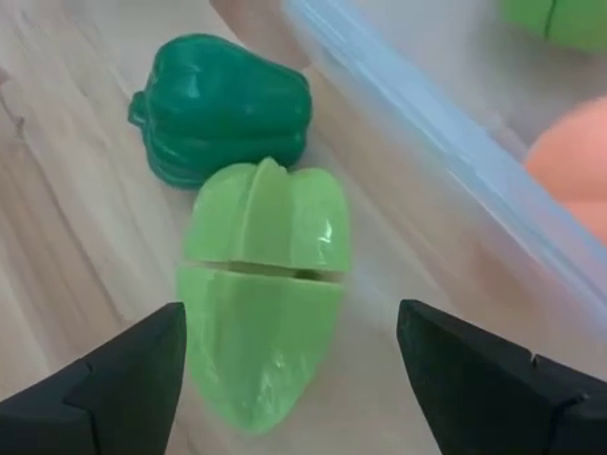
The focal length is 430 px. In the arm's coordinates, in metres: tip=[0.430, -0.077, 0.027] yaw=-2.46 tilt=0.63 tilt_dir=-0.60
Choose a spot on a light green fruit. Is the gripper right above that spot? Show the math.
Light green fruit: at (264, 300)
Spot straight below the gripper: (296, 316)
Gap right in the picture: about -0.008 m
Gap up in the picture: about 0.004 m
Picture right, in the arm's axes = (cos(yaw), sin(yaw)) = (cos(-2.46), sin(-2.46)) = (-0.777, -0.630)
Picture up, in the arm's axes = (-sin(yaw), cos(yaw)) = (0.630, -0.777)
Move = gap right * picture right + gap up * picture up = -0.008 * (-0.777, -0.630) + 0.004 * (0.630, -0.777) = (0.009, 0.002) m
New position = tip + move = (0.430, -0.077) + (0.009, 0.002) = (0.439, -0.075) m
Distance to move = sqrt(0.009^2 + 0.002^2) = 0.009 m
Lined up (within 0.02 m)? 0.009 < 0.02, so yes
